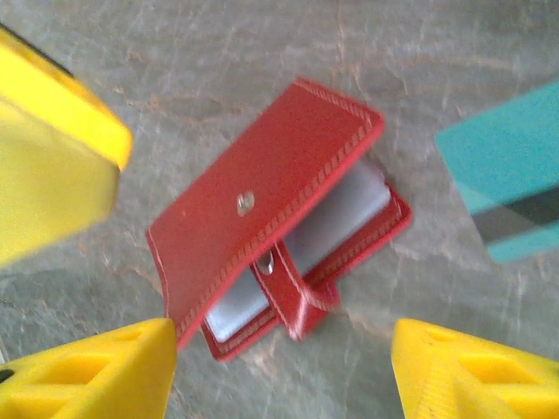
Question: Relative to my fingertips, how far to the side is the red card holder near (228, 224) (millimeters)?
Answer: 20 millimeters to the left to line up with the red card holder near (228, 224).

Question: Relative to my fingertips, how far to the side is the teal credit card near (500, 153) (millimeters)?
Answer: 79 millimeters to the right to line up with the teal credit card near (500, 153).

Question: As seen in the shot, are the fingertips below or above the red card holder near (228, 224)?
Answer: In the shot, the fingertips are below the red card holder near (228, 224).

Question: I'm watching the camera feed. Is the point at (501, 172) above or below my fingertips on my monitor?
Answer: The point at (501, 172) appears above the fingertips in the photo.

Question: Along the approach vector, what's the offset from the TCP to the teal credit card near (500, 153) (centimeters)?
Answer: Around 5.1 centimeters to go.

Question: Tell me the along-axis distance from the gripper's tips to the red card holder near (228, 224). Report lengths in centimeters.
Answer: 4.1 centimeters along the approach axis.

